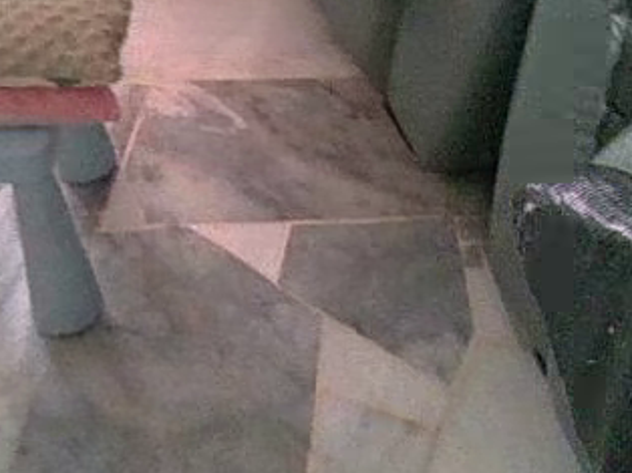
Is the spot at pixel [570, 123] less than 1 meter out from the lens? (Y/N)
Y
Is the spot at pixel [409, 274] more distant from the camera than 2 meters? (Y/N)
N
For this image, determine the depth of the spot at pixel [162, 117]. Use m. No need to be exact.
about 1.27 meters
Now find how far the spot at pixel [298, 238] is from the spot at pixel [162, 117]. Use m. No need to be exact.
about 0.32 meters
